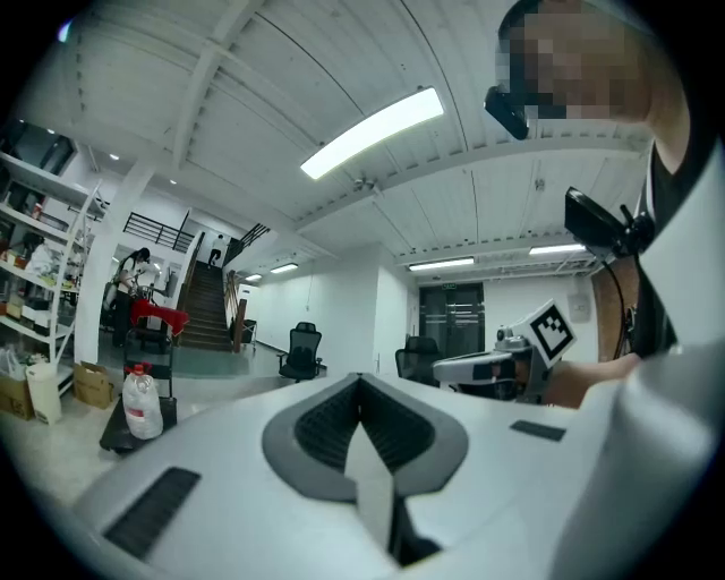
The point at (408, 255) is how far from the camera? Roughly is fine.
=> roughly 12 feet
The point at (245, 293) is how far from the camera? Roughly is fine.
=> roughly 17 feet
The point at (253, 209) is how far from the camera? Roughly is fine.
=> roughly 7 feet
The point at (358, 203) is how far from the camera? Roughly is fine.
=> roughly 6 feet
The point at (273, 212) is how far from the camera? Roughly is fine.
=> roughly 8 feet
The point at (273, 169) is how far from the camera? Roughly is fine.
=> roughly 5 feet
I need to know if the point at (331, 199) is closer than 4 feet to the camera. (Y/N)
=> N
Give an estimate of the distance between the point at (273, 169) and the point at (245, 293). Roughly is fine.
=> roughly 16 feet
